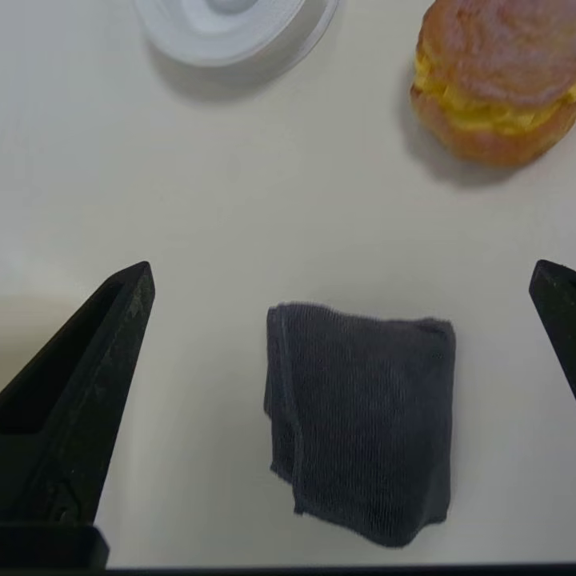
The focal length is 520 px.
How wide does the cloth measure?
Answer:
3.4 inches
How far does the camera sit from the cloth?
Answer:
8.9 inches
